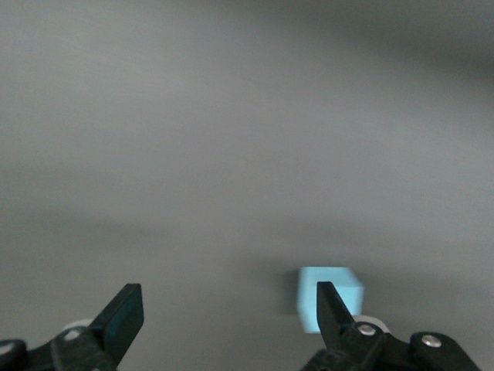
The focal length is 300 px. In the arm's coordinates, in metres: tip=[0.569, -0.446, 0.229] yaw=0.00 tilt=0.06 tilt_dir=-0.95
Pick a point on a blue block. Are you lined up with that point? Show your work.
Blue block: pixel (349, 287)
Spot straight below the gripper: (235, 210)
Error right in the image ≈ 0.128 m
Error up in the image ≈ -0.076 m
Image right, in the arm's axes = (cos(yaw), sin(yaw)) = (cos(0.00), sin(0.00)) = (1.000, 0.000)
Image up, in the arm's axes = (-sin(yaw), cos(yaw)) = (0.000, 1.000)
Move = error right * image right + error up * image up = 0.128 * (1.000, 0.000) + (-0.076) * (0.000, 1.000) = (0.128, -0.076) m
Target = tip + move = (0.569, -0.446) + (0.128, -0.076) = (0.697, -0.522) m
Distance to move = sqrt(0.128^2 + (-0.076)^2) = 0.149 m
Lined up (within 0.02 m)? 0.149 >= 0.02, so no
